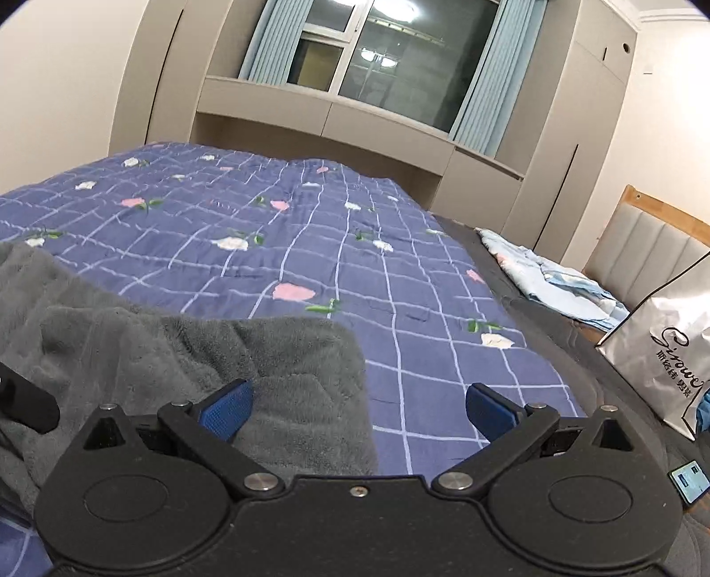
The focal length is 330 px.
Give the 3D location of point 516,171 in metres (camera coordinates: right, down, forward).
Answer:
(0.938, -0.810, 1.730)

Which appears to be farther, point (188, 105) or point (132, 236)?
point (188, 105)

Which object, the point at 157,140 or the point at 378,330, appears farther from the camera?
the point at 157,140

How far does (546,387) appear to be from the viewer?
1.036ft

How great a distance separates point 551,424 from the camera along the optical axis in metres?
0.076

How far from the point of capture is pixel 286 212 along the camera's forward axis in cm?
60.3

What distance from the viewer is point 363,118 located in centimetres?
146.1

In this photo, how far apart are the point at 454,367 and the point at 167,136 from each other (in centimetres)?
183.3

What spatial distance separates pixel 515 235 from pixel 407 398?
1876 millimetres

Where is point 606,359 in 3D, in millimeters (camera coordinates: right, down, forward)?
(538, 117, 572)

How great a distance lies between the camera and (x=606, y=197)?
5.124ft

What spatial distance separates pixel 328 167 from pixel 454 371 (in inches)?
36.02

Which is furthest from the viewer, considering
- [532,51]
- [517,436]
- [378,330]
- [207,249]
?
[532,51]

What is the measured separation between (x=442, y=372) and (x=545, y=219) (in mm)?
1910

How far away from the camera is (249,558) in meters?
0.037

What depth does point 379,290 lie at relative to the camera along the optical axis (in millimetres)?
414

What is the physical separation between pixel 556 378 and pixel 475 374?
0.372 feet

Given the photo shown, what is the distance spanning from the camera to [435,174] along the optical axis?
1677 millimetres

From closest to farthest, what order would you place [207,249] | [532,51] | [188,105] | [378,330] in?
[378,330], [207,249], [188,105], [532,51]

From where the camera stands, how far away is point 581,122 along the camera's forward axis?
4.745 feet

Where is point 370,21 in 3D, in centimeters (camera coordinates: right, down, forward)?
(6.9, -202.7, 171.0)

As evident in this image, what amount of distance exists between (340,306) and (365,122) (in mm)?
1451

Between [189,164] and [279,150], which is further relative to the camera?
[279,150]
